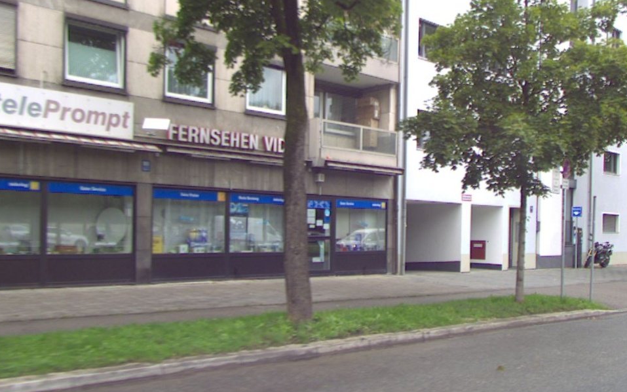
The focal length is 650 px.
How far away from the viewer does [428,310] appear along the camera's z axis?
11.5 metres

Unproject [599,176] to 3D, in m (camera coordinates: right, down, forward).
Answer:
(13.10, -0.85, 29.76)

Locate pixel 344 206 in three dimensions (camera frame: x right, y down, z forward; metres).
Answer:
(0.95, 0.33, 19.73)

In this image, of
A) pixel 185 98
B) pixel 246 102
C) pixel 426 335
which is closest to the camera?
pixel 426 335

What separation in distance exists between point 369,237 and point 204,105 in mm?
7059

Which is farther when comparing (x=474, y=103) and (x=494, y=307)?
(x=474, y=103)

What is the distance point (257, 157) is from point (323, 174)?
2.35 meters

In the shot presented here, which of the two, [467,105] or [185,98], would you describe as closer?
[467,105]

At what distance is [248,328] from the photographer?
9.16 metres

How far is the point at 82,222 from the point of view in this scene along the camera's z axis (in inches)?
589

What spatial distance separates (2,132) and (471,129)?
30.0 ft

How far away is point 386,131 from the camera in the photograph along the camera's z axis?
20547 millimetres

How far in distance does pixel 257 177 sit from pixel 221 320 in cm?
758

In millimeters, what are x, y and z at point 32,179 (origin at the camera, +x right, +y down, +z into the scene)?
(-5761, -307, 13469)

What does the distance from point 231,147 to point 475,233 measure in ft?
42.2

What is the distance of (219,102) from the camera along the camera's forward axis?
1637 centimetres

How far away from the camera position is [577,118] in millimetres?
12932

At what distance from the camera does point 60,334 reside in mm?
8142

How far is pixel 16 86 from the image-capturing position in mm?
13195

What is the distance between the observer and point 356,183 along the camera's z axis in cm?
1942

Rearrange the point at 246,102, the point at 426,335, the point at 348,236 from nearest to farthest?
the point at 426,335, the point at 246,102, the point at 348,236

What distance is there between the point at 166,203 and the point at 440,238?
1130 cm
